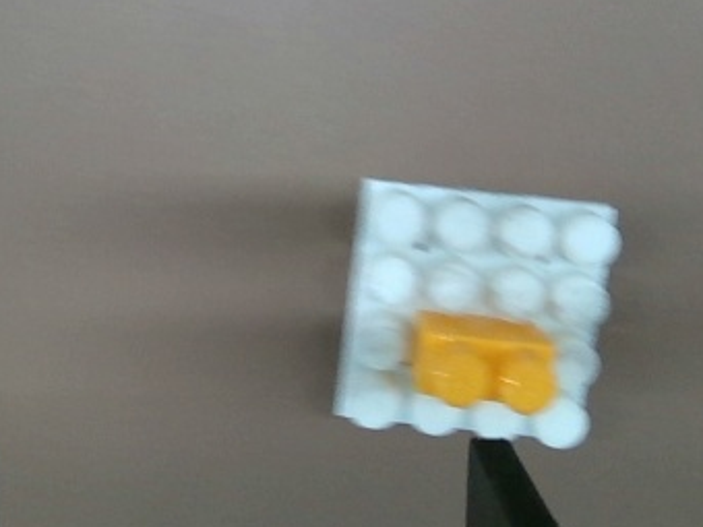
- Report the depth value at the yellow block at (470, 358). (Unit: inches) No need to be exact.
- The depth is 15 in.
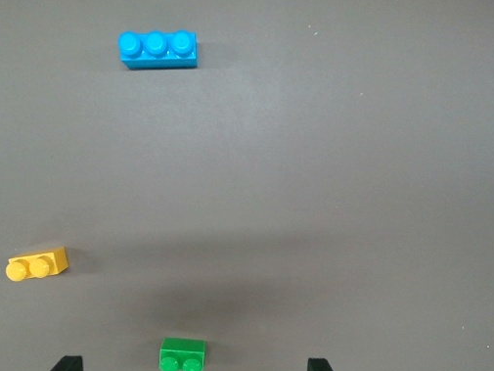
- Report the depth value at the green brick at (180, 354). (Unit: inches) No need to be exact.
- The depth is 21 in.
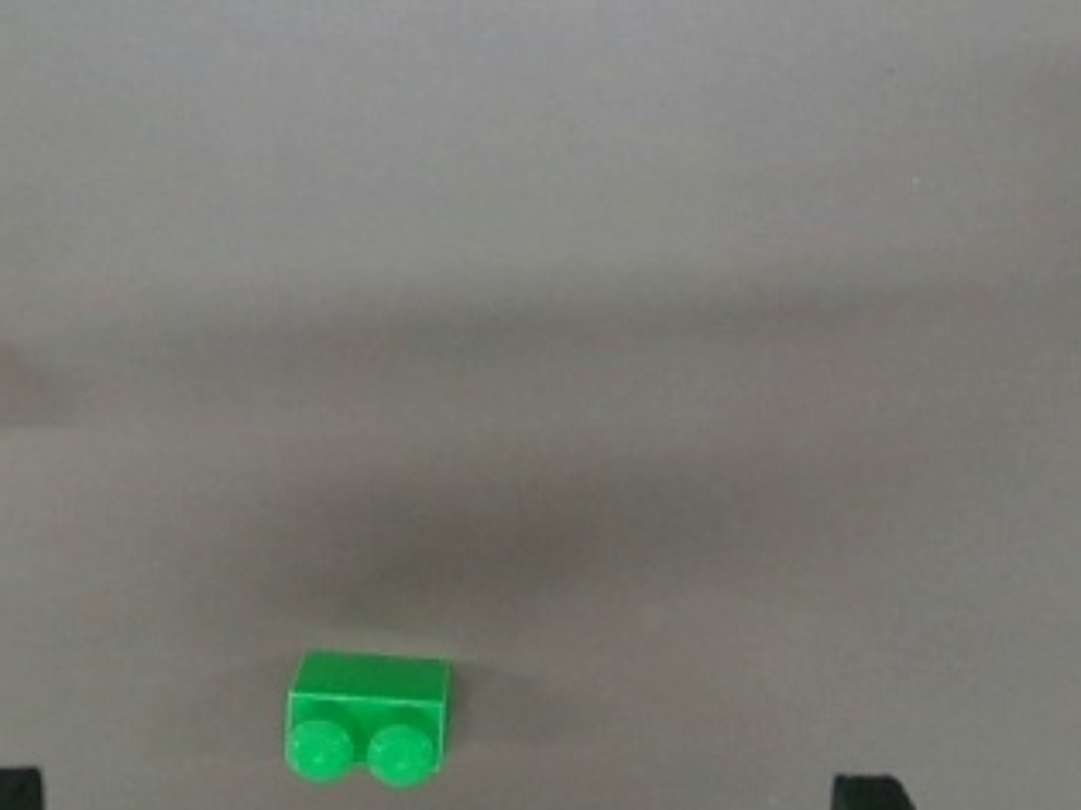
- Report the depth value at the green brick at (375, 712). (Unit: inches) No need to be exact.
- The depth is 21 in.
